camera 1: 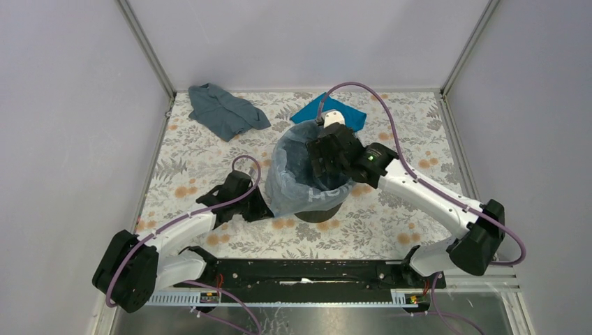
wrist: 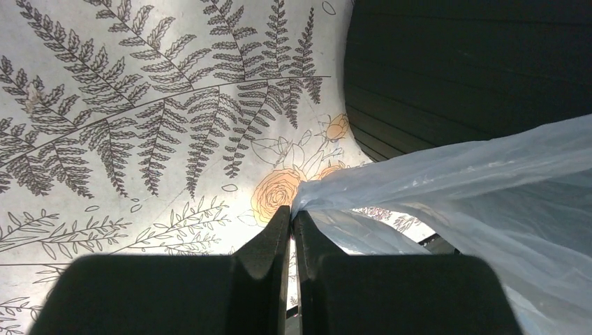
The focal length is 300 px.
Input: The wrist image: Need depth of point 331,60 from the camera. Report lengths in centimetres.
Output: 16.5
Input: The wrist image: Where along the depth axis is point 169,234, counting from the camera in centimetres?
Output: 15.3
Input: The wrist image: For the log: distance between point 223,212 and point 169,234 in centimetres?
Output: 2.9
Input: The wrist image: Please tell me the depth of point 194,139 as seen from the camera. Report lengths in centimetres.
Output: 13.9
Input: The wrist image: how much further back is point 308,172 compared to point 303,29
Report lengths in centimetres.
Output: 4.4
